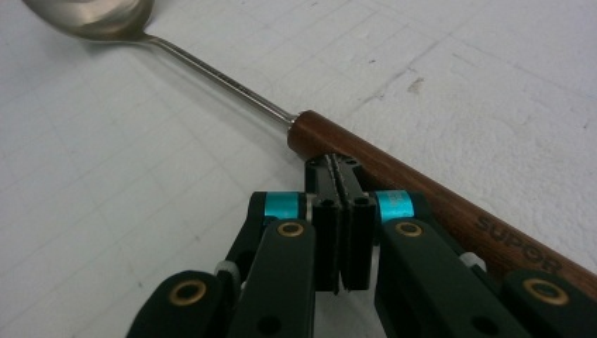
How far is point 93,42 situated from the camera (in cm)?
18.0

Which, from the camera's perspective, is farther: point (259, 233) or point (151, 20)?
point (151, 20)

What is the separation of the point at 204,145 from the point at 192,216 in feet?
0.107

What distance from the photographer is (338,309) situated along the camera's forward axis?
92mm

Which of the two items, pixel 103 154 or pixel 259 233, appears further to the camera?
pixel 103 154

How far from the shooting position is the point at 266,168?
0.123 meters

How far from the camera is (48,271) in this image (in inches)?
4.33

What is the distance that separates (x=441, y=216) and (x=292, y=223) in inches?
1.64

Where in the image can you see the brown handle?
[423, 190]

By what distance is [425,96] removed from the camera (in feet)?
0.437

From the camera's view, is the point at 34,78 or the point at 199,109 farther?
the point at 34,78

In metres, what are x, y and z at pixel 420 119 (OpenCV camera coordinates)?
(0.051, -0.021, 0.127)

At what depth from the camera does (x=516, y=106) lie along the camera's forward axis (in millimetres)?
126

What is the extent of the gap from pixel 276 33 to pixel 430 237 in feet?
0.465

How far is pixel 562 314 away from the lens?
1.90 inches

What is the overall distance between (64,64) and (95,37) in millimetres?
24

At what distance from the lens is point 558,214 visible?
10.1 cm

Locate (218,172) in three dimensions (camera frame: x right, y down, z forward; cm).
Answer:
(-3.2, 0.2, 12.4)
